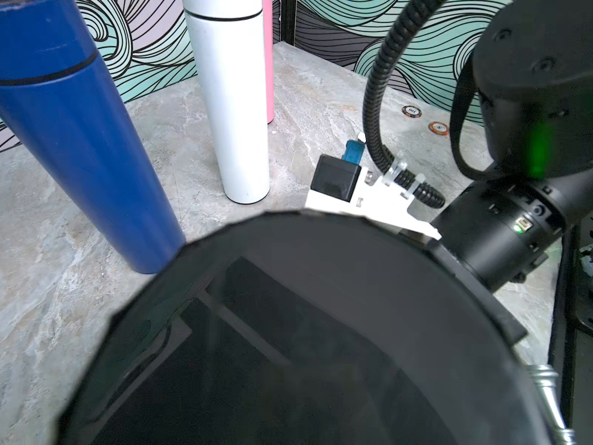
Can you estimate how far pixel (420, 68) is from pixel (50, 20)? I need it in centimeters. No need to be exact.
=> 67 centimeters
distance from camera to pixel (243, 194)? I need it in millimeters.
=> 335 millimeters
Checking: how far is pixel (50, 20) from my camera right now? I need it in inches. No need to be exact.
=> 5 inches
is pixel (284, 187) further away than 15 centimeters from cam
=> yep
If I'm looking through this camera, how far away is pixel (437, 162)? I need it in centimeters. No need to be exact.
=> 43 centimeters
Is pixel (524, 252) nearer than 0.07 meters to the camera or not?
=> nope
